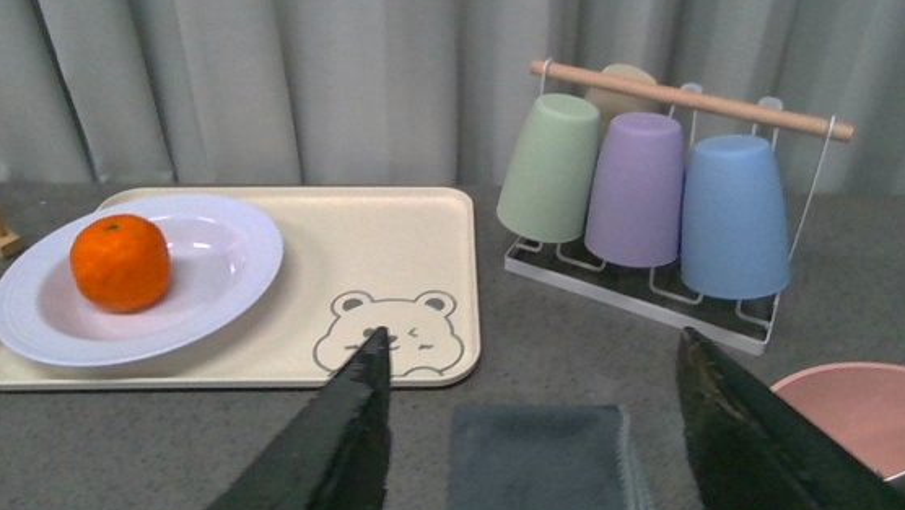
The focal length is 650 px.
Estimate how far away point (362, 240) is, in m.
0.65
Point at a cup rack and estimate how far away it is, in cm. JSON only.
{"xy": [656, 295], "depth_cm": 56.7}
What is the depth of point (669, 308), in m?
0.55
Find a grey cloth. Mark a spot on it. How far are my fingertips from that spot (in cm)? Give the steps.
Where the fingertips would meet: at (518, 344), depth ≈ 10.0 cm
Grey cloth: at (549, 491), depth ≈ 39.7 cm
Forward = object depth - fingertip depth = 39.7 - 10.0 = 29.7 cm
Right of the fingertips ≈ 4.2 cm
Down from the fingertips ≈ 15.8 cm
Total distance = √(forward² + right² + down²) = √(29.7² + 4.2² + 15.8²) = 33.9 cm
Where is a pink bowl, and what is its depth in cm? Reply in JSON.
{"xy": [899, 417], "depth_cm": 37.4}
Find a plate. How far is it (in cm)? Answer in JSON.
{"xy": [227, 246], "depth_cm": 62.0}
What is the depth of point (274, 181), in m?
0.73
